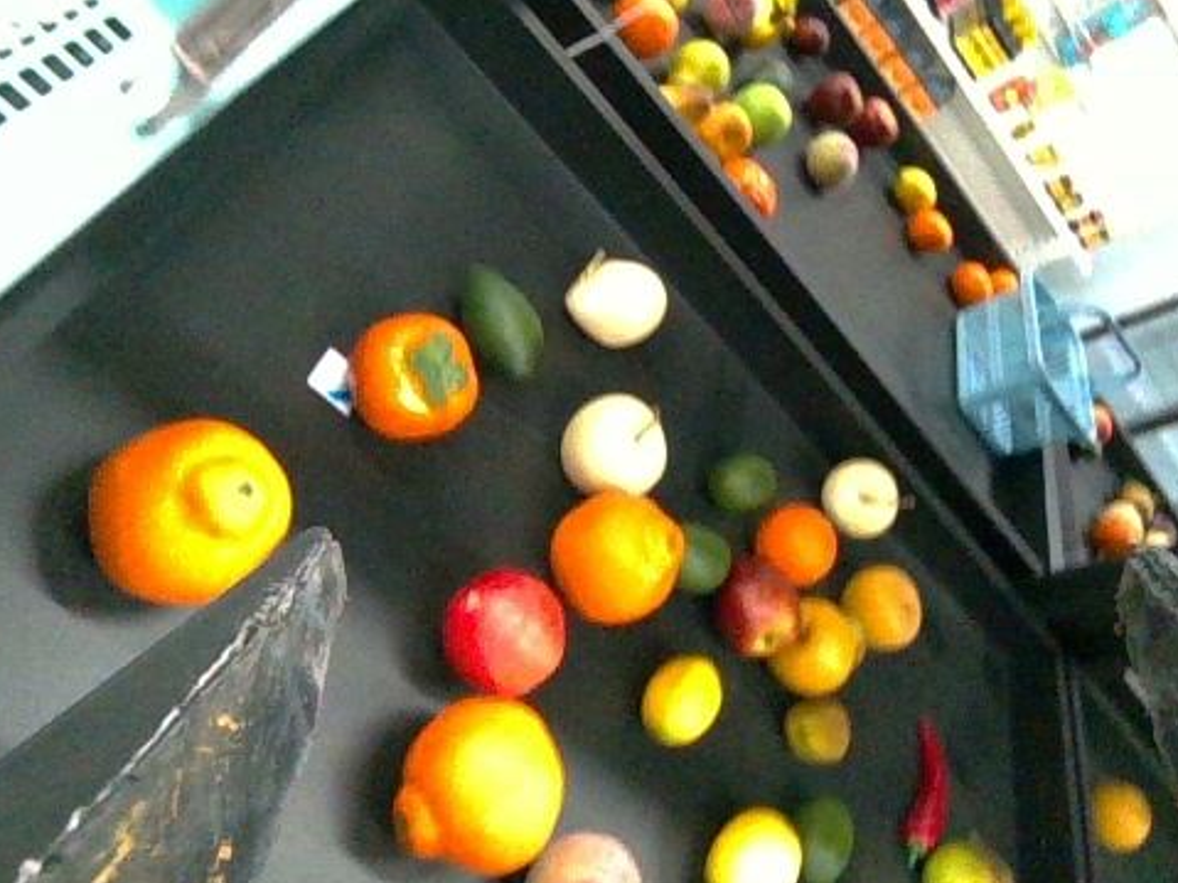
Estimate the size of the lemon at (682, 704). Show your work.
Physical span ≈ 6.3 cm
Opposite edges: (682, 657), (682, 744)
Span in pixels = 744 - 657 = 87 px
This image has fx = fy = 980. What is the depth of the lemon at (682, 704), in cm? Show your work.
Depth = focal length × physical span / span in pixels = 980 × 6.3 / 87 = 71.0 cm
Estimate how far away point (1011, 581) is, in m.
1.39
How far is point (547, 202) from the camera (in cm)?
92.8
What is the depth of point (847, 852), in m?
0.84
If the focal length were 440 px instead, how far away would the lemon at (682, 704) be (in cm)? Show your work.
Depth = focal length × physical span / span in pixels = 440 × 6.3 / 87 = 31.9 cm
